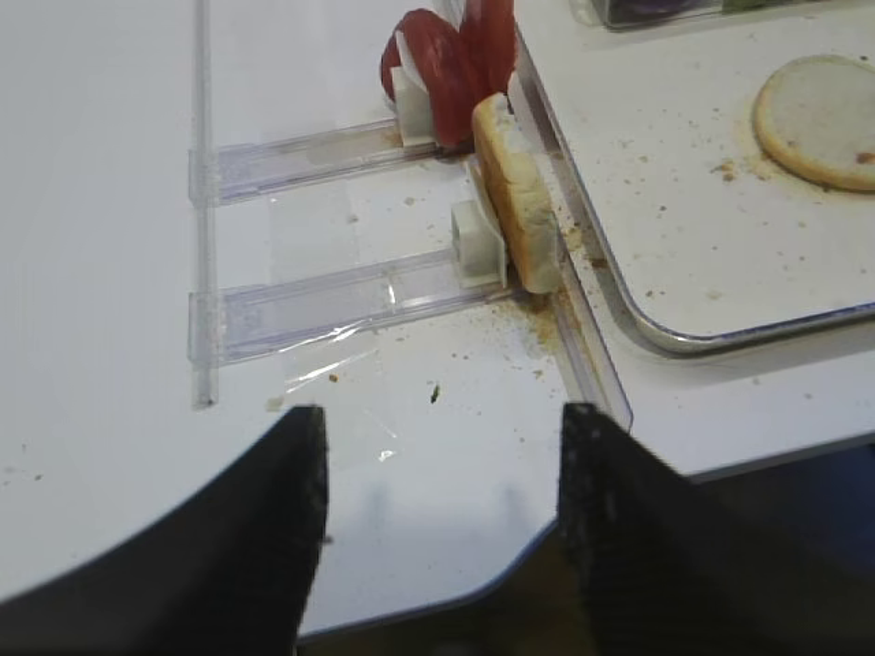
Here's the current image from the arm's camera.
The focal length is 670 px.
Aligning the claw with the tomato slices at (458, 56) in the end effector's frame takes 0.5in right and 2.3in up.
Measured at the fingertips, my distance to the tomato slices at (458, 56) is 10.5in.
